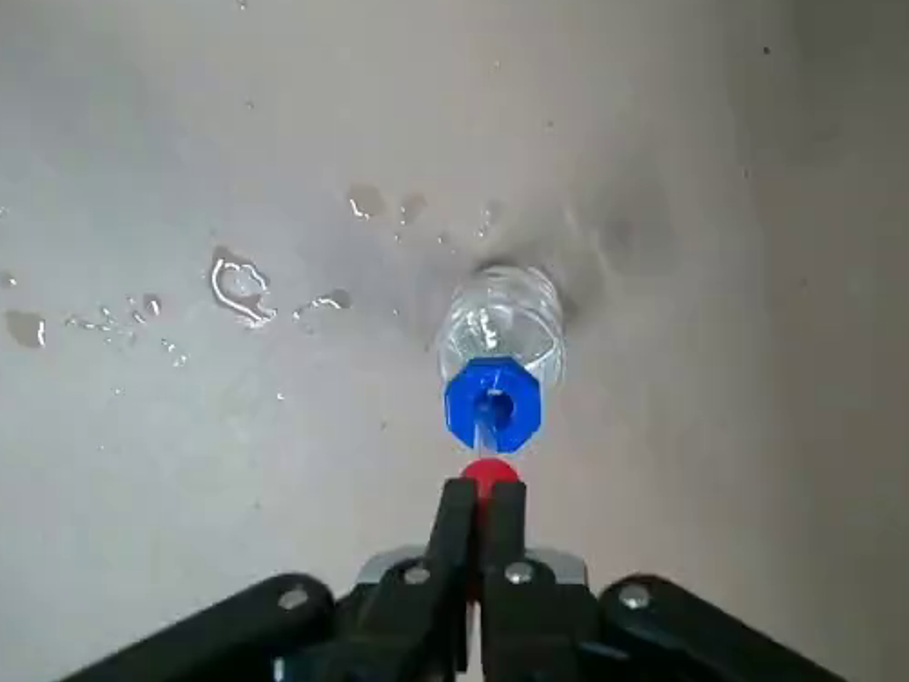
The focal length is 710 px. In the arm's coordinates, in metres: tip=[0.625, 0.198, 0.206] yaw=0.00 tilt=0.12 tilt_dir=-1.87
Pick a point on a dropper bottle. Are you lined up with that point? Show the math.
Dropper bottle: at (498, 349)
Spot straight below the gripper: (517, 333)
Error right in the picture ~ -0.007 m
Error up in the picture ~ -0.004 m
Picture right, in the arm's axes = (cos(yaw), sin(yaw)) = (cos(0.00), sin(0.00)) = (1.000, 0.000)
Picture up, in the arm's axes = (-sin(yaw), cos(yaw)) = (0.000, 1.000)
Move = error right * picture right + error up * picture up = -0.007 * (1.000, 0.000) + (-0.004) * (0.000, 1.000) = (-0.007, -0.004) m
Goal = tip + move = (0.625, 0.198) + (-0.007, -0.004) = (0.618, 0.194) m
Distance to move = sqrt((-0.007)**2 + (-0.004)**2) = 0.008 m
Lined up (within 0.02 m)? 0.008 < 0.02, so yes
